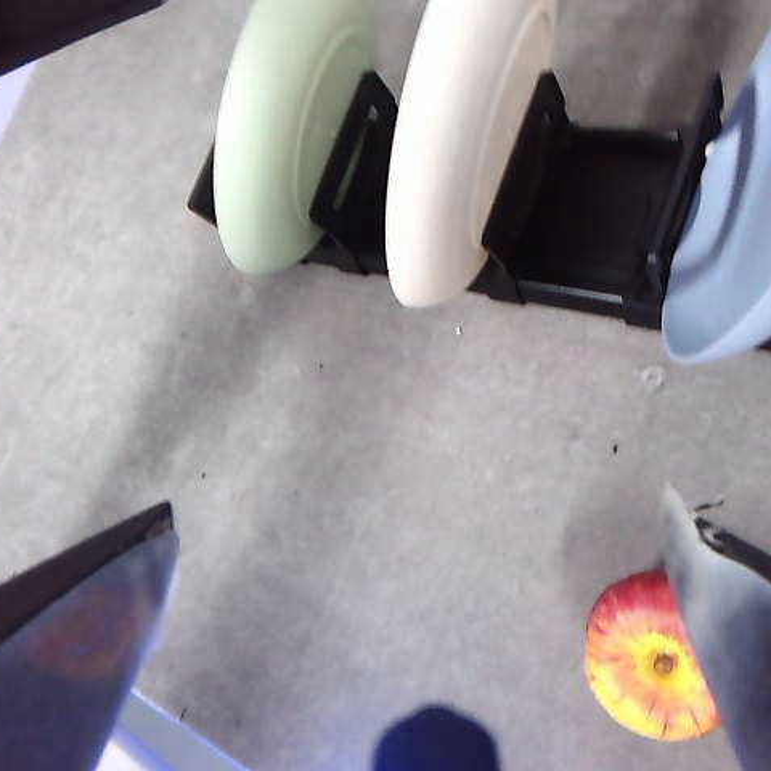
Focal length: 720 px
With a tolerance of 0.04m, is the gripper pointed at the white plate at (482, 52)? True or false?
false
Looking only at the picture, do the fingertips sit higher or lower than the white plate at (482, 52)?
The fingertips are lower in the picture.
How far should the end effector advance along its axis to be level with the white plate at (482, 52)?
The fingertips would draw even with the white plate at (482, 52) after a forward move of 22.7cm.
